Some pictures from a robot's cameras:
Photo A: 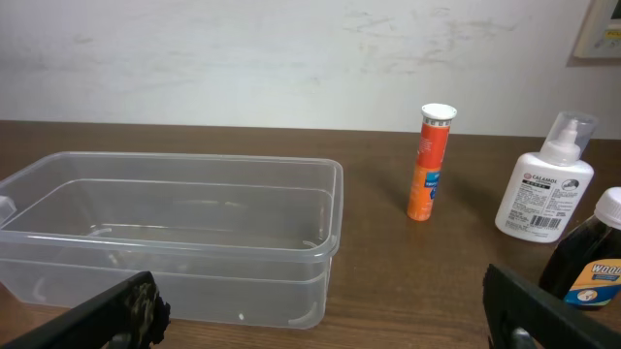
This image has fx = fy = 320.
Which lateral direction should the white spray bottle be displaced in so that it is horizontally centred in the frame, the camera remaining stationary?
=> left
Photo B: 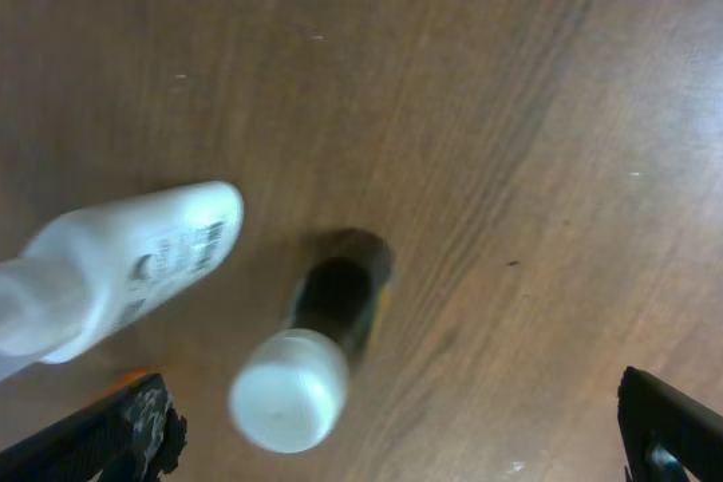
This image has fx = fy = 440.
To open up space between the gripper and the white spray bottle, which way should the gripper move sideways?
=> right
